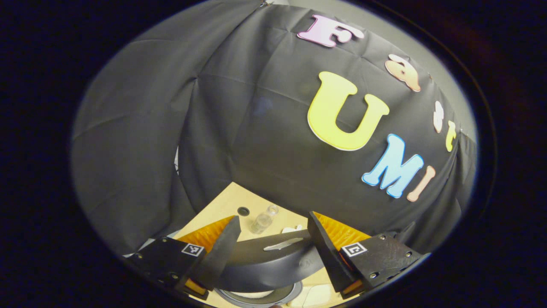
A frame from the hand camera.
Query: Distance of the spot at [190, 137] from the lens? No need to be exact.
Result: 0.66 m.
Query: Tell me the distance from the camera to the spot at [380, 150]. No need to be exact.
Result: 0.51 m.
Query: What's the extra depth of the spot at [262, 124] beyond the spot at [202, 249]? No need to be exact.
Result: 0.52 m.
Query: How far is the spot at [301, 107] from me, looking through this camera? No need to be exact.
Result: 0.52 m.
